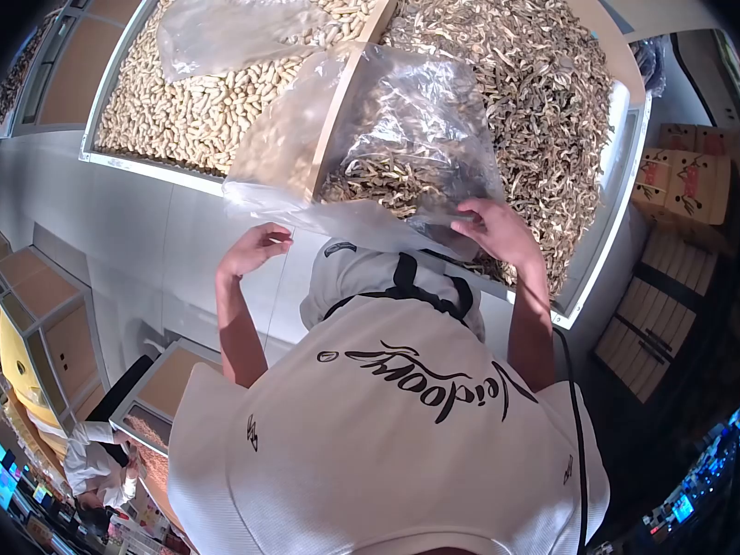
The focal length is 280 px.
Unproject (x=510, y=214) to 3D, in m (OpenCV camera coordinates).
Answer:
(0.194, -0.090, 0.354)

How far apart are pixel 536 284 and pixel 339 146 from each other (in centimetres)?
39.9

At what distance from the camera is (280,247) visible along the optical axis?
475mm

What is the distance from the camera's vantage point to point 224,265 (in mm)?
404

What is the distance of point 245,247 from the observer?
418 millimetres

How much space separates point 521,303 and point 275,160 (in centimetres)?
52.8

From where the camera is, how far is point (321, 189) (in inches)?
19.67

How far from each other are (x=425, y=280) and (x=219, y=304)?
0.329m

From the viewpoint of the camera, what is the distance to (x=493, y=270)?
0.625 metres

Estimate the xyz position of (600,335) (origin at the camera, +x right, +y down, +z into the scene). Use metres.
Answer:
(1.960, 0.459, 1.774)

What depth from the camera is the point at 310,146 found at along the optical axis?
0.510m

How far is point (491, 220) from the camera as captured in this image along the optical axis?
0.357 m

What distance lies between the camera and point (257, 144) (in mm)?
518

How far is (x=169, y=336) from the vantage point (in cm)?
178.5

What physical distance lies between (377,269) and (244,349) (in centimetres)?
24.8

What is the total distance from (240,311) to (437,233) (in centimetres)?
42.4

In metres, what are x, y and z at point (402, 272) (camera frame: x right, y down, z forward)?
(0.049, -0.008, 0.424)
